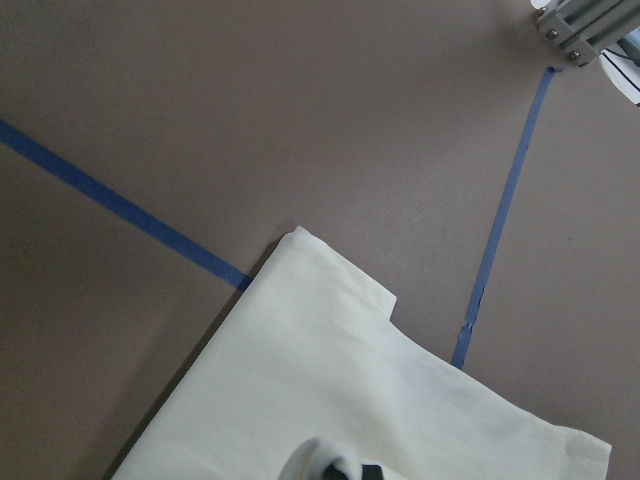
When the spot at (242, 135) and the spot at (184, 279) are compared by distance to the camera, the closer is the spot at (184, 279).
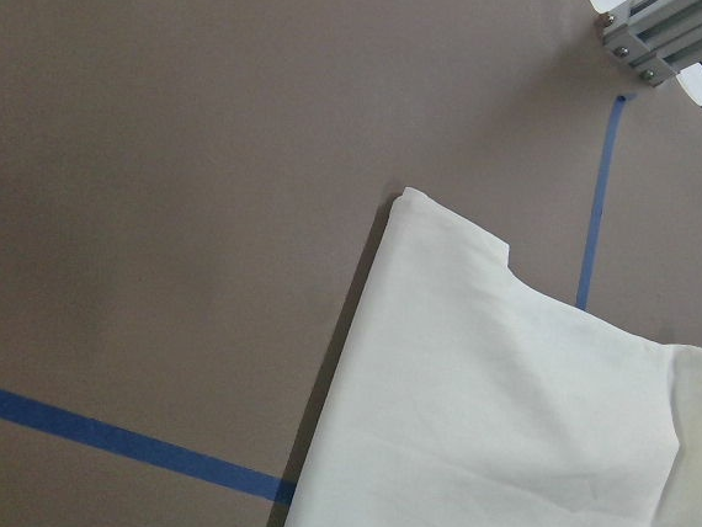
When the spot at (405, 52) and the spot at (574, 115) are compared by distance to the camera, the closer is the spot at (405, 52).
